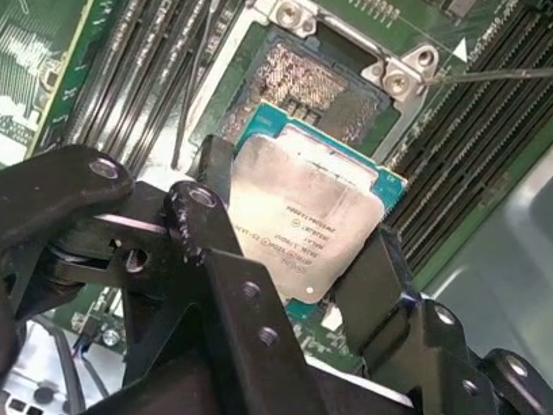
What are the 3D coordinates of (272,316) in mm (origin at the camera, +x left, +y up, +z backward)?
(1, -17, -84)

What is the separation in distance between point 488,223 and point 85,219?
0.593 ft

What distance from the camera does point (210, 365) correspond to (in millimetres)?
77

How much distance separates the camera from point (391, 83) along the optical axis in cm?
20.0

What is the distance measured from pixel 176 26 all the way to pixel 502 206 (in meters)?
0.149

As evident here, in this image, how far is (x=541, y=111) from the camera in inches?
8.11

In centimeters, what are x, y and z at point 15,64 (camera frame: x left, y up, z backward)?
(10.0, 5.5, -20.3)

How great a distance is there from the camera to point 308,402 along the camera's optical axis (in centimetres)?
7.0

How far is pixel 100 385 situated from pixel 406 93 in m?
0.212

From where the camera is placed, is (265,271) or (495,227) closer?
(265,271)

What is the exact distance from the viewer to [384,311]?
131 millimetres

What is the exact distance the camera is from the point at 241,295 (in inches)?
3.31

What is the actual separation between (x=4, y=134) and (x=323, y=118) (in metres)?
0.129

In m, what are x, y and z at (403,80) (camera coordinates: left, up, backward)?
(-0.046, 0.046, -0.199)

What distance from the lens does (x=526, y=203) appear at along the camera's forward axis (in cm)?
21.8

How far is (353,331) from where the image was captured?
14.0 centimetres

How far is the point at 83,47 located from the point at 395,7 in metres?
0.109

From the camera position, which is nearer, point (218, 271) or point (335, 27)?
point (218, 271)

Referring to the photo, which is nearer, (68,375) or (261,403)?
(261,403)

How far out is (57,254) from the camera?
10.0 centimetres

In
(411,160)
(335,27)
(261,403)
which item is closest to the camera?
(261,403)

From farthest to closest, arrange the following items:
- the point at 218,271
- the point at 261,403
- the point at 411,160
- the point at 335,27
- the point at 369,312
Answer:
the point at 411,160 → the point at 335,27 → the point at 369,312 → the point at 218,271 → the point at 261,403

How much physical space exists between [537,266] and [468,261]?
1.52 inches
